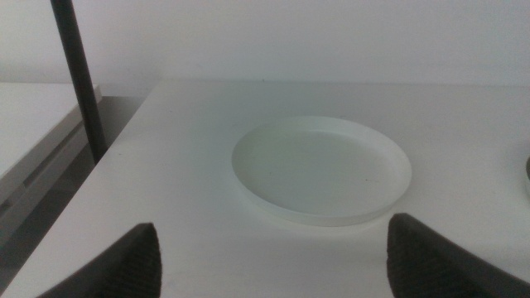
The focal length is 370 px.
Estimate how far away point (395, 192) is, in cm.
36.2
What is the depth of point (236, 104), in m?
0.554
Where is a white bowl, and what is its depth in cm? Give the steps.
Location: (323, 170)
Endpoints: (234, 171), (411, 171)
Span in pixels = 411 - 234 = 177 px
Physical span ~ 18.0 cm
Distance = focal length * physical span / span in pixels = 370 * 18.0 / 177 = 37.6 cm
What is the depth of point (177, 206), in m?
0.357
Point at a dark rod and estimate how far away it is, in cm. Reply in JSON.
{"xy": [81, 90], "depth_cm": 40.6}
